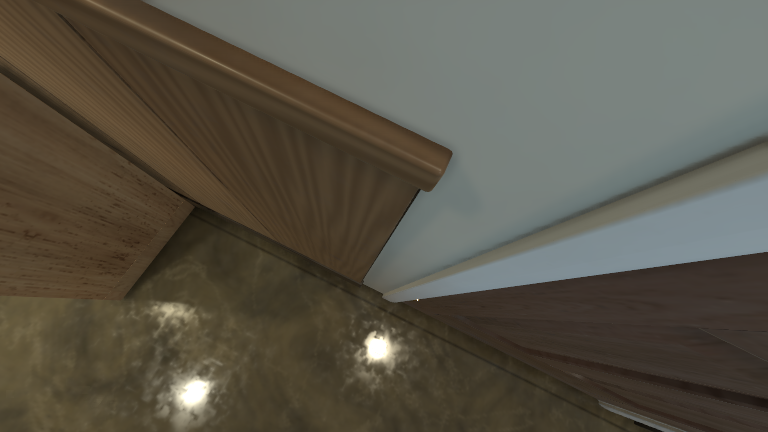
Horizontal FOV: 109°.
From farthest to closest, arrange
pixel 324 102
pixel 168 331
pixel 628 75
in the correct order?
pixel 168 331 → pixel 324 102 → pixel 628 75

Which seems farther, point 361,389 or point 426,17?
point 361,389

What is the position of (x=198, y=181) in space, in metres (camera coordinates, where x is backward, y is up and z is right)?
(-0.564, 0.070, -0.376)

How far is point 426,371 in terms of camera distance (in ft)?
3.078

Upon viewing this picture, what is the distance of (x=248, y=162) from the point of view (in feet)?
1.031

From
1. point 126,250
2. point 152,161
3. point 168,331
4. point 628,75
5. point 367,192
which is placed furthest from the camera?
point 168,331

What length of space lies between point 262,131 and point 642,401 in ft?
3.172

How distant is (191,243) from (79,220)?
1.080 feet

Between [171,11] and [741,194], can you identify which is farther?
[171,11]

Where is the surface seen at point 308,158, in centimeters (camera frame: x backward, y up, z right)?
(-23.4, 4.8, -6.4)

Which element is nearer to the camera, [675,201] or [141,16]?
[675,201]

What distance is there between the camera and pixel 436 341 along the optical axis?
97.3 centimetres

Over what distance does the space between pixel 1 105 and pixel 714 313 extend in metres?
0.931

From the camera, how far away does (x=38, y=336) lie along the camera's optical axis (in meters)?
0.826

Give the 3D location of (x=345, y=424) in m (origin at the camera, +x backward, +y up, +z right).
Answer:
(-0.860, -0.645, -0.119)

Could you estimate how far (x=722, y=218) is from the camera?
0.358 ft

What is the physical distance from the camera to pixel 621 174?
129 millimetres

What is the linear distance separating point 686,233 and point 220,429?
111.2 centimetres

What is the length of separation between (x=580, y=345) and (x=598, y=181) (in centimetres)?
44.4

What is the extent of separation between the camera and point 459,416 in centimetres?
90.9

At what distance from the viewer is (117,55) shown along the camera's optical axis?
221 mm

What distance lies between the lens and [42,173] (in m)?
0.545

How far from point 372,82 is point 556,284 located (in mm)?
257
